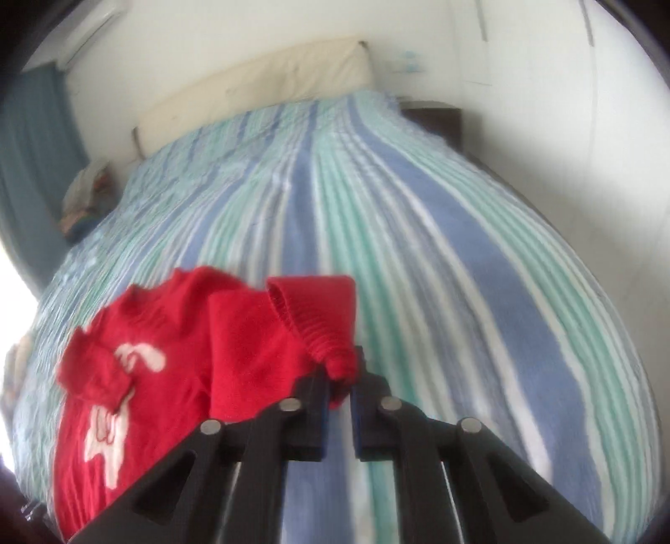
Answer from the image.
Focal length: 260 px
Operator: Depth of pixel 438,256 from the viewer? Round it.
Robot: 26 centimeters
Operator: Can you tell me which is farther away, pixel 158,139 or pixel 337,180?
Robot: pixel 158,139
Operator: Give me the range from the camera to pixel 488,232. Round it.
Robot: 26 centimeters
Operator: Distance from pixel 438,256 to pixel 204,110? Round it.
Robot: 160 centimeters
